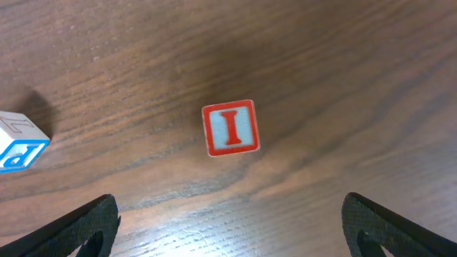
Input: does the gripper's pointing line pass within 0.0095 meters of the block at pixel (x=229, y=117)
Reply YES or NO.
Output: NO
Input: how far ahead of the gripper tips is the block at pixel (x=229, y=117) along its axis
In m, please.
Output: 0.05
